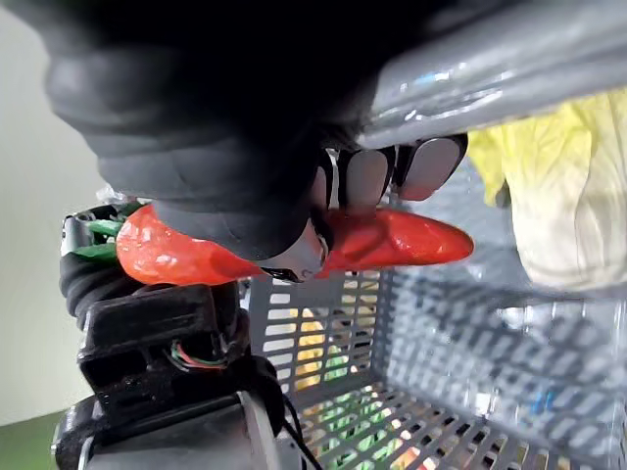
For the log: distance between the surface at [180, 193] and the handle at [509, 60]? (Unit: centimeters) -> 6.7 cm
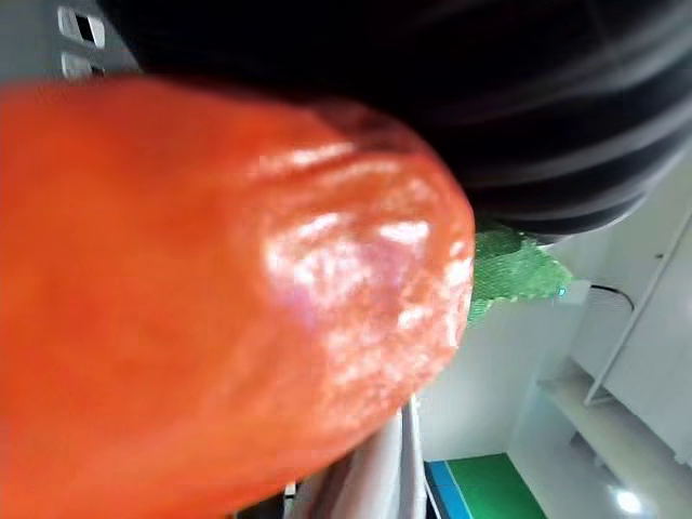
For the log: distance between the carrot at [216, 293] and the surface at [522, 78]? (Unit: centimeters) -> 7.0 cm
